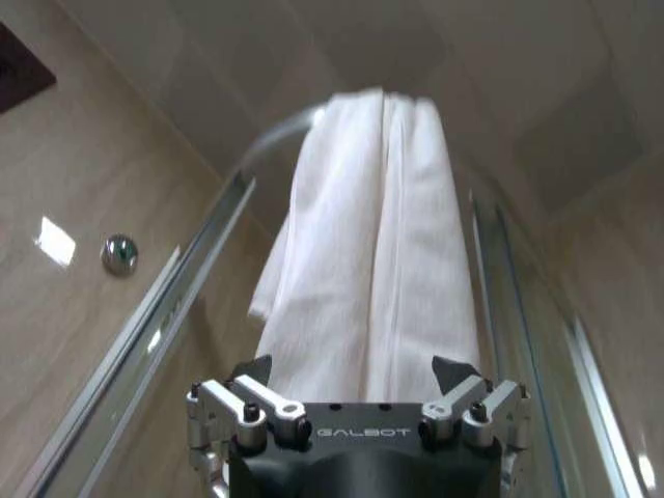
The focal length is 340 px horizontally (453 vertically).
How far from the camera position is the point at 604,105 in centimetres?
93.6

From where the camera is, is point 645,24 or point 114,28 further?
point 114,28

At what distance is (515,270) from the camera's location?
0.642 metres

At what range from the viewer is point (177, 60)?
1.114 m

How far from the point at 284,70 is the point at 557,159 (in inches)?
34.05

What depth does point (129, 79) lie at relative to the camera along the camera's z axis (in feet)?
3.881

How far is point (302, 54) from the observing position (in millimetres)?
1026

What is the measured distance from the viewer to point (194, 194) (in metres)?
1.211

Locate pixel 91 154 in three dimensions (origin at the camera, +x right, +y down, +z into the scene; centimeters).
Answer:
(-74.5, -22.3, 100.4)

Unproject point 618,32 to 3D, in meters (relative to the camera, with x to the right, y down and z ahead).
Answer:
(0.712, -0.419, 0.858)

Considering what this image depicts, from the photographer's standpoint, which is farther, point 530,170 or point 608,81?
point 530,170

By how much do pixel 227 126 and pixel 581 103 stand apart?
1.104 meters

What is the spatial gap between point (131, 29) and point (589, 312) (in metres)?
1.542

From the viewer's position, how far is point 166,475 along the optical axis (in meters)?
0.882

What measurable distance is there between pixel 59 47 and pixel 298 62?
0.763m

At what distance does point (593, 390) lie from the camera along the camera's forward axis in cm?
79.9

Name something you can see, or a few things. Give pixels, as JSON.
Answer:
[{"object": "white towel", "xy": [372, 285]}]

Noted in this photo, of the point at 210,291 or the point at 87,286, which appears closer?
the point at 87,286
